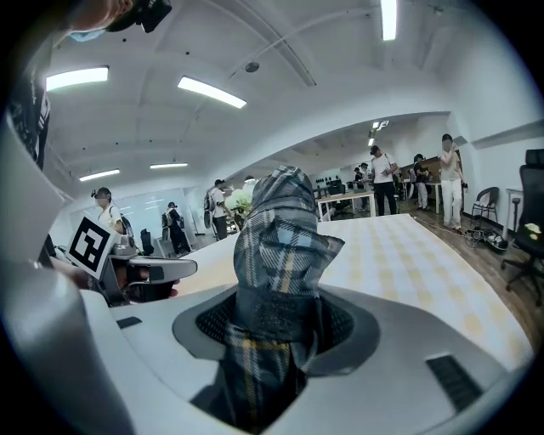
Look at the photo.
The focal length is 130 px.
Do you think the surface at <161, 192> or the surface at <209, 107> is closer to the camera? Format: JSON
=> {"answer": "surface at <209, 107>"}
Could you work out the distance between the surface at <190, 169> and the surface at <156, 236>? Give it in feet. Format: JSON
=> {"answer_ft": 9.9}
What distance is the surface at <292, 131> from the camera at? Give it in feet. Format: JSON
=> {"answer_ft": 9.1}
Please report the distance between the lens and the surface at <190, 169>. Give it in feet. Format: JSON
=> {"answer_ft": 15.6}
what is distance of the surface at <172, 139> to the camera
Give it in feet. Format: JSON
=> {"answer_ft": 10.7}
